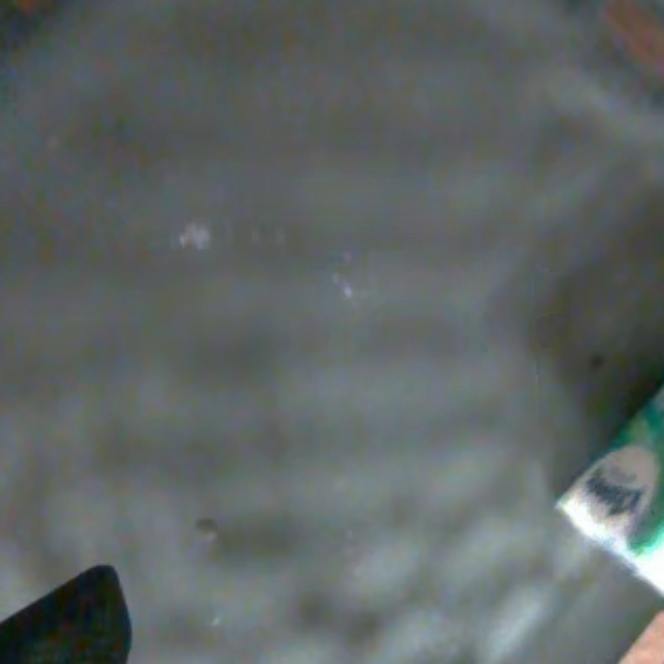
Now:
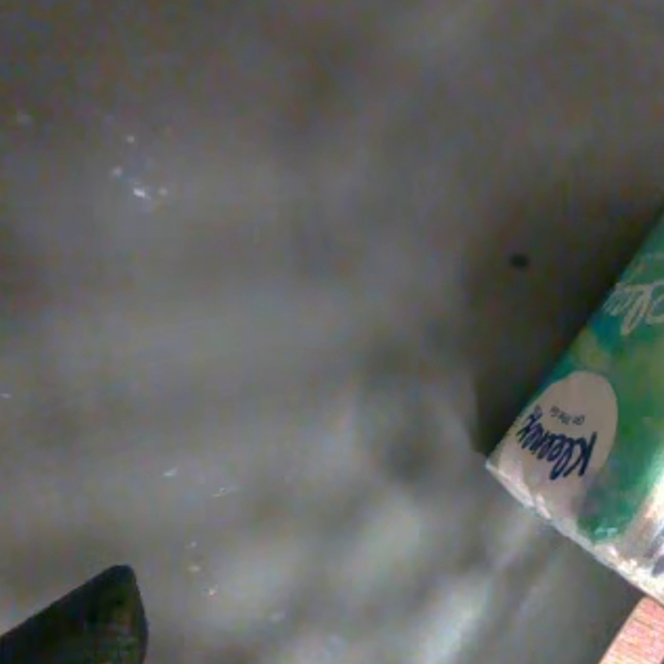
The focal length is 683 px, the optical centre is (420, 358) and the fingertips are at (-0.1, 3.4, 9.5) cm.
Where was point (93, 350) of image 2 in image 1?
[300, 394]
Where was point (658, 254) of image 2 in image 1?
out of view
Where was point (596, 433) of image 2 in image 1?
[644, 487]
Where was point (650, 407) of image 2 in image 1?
out of view
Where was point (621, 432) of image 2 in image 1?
[659, 488]
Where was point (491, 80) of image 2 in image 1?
[587, 239]
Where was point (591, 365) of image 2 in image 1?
[642, 441]
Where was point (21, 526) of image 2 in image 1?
[238, 507]
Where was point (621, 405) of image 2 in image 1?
[660, 470]
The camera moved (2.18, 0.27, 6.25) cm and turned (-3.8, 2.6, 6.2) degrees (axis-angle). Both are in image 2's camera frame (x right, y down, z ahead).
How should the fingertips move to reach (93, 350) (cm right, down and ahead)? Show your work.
In image 1: (300, 394)
Lens distortion: small
Corrected for the turn = (300, 394) rotated by (3.8, -2.6, -6.2) degrees = (270, 363)
Shift in x = 270 − 93 = 177 px
Pixels from centre = 270 − 420 = -150 px
Depth = (focal length × move right − pixels from centre × move ahead) / shift = (683 × 2.18 − (-150) × 6.25) / 177 = (1488.94 − (-937.5)) / 177 = 2426.44 / 177 = 13.7 cm
Right of the camera = (x − centre x) × depth / focal length = (93 − 420) × 13.7 / 683 = -6.6 cm
Down from the camera = (y − centre y) × depth / focal length = (350 − 358) × 13.7 / 683 = -0.2 cm
Offset = (right, down, depth) − fingertips = (-6.6, -0.2, 13.7) − (-0.1, 3.4, 9.5) = (-6.5, -3.6, 4.2) cm
Between the fingers? no
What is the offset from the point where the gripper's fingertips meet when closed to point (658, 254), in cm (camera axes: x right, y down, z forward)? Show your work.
In image 1: out of view, so can't triangulate
Depth by eye ≈ 13.3 cm
Right of the camera = (x − centre x) × depth / focal length = (658 − 420) × 13.3 / 683 = 4.6 cm
Down from the camera = (y − centre y) × depth / focal length = (254 − 358) × 13.3 / 683 = -2.0 cm
Offset = (right, down, depth) − fingertips = (4.6, -2.0, 13.3) − (-0.1, 3.4, 9.5) = (4.7, -5.4, 3.8) cm
Between the fingers? no
